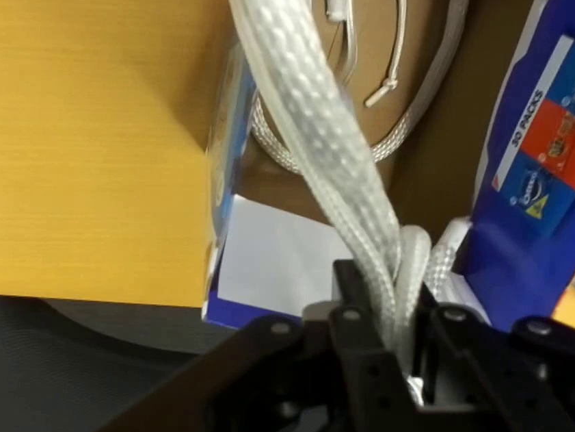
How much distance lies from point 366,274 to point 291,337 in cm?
3.5

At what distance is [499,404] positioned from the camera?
0.289 ft

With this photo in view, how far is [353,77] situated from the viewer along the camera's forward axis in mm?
403

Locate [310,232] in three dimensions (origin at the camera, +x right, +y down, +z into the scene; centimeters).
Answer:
(1.2, 0.9, 25.8)

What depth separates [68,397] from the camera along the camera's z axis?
0.497 meters

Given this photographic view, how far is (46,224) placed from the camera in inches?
16.93

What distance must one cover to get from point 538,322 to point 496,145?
175 mm

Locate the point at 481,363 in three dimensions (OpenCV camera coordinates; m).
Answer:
(0.039, 0.029, 0.100)

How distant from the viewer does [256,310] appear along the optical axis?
8.45 inches

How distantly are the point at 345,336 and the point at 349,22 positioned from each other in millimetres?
321

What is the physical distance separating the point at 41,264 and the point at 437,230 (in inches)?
13.38

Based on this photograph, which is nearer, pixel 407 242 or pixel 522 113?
pixel 407 242

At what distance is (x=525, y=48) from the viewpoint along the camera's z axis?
259 mm

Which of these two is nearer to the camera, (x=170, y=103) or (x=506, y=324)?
(x=506, y=324)

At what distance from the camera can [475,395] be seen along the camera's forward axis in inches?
3.85

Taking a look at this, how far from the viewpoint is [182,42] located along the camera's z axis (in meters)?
0.381

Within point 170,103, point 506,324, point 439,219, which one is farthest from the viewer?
point 170,103

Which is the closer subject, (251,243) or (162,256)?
(251,243)

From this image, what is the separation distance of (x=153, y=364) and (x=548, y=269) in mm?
475

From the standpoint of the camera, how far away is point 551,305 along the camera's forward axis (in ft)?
0.754

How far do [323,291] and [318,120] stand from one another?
0.406 feet

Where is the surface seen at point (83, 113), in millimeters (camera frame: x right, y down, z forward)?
(-161, -80, 395)

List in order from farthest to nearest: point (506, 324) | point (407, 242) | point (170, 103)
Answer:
1. point (170, 103)
2. point (506, 324)
3. point (407, 242)
